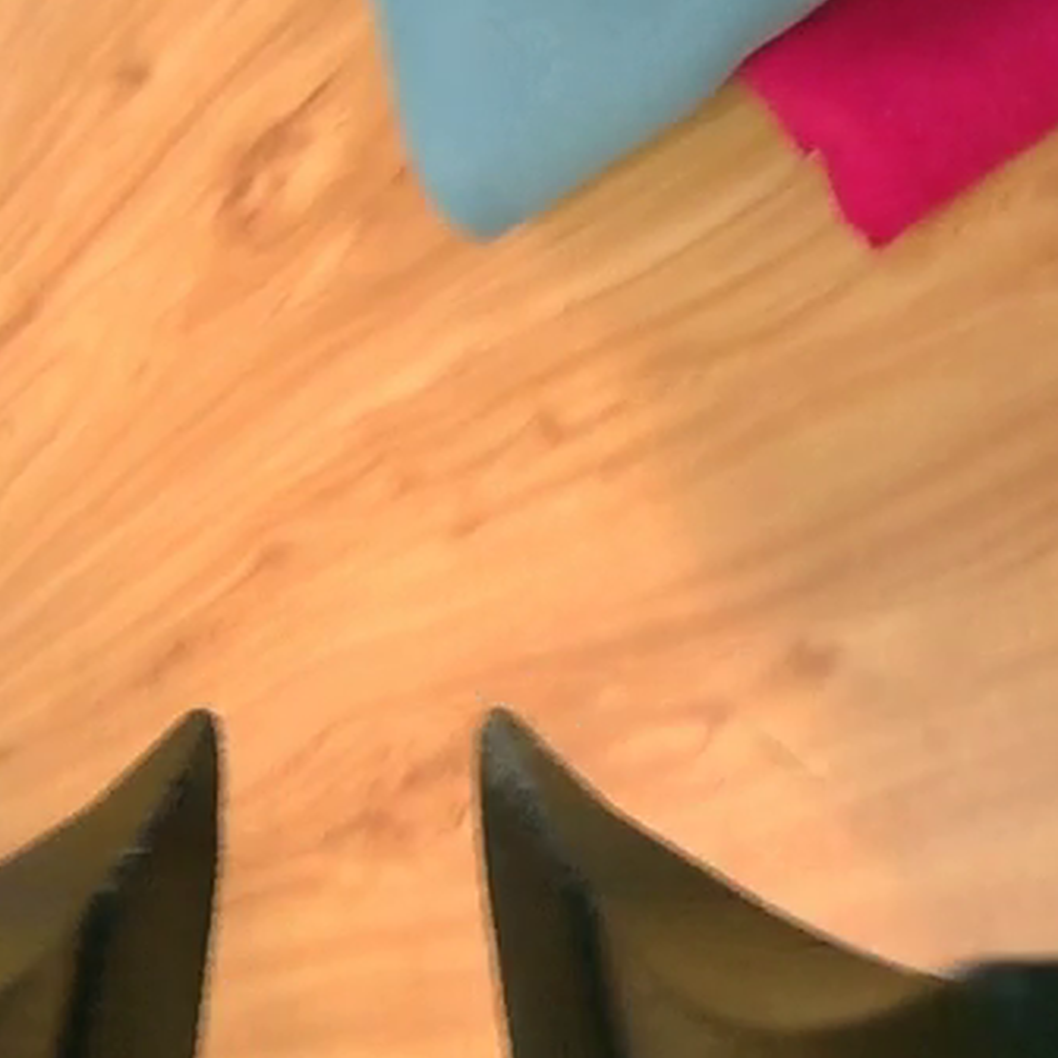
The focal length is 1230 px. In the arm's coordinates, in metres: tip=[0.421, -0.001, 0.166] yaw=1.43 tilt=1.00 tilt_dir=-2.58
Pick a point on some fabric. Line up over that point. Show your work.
Fabric: pixel (999, 1)
Going straight down, the gripper lands at: (855, 588)
Gap right in the image ≈ 0.028 m
Gap up in the image ≈ 0.105 m
Image right, in the arm's axes = (cos(yaw), sin(yaw)) = (cos(1.43), sin(1.43)) = (0.140, 0.990)
Image up, in the arm's axes = (-sin(yaw), cos(yaw)) = (-0.990, 0.140)
Move = gap right × image right + gap up × image up = 0.028 × (0.140, 0.990) + 0.105 × (-0.990, 0.140) = (-0.100, 0.042) m
Target = tip + move = (0.421, -0.001) + (-0.100, 0.042) = (0.321, 0.041) m
Distance to move = √((-0.100)² + 0.042²) = 0.108 m
Already lined up (within 0.02 m)? 0.108 ≥ 0.02, so no
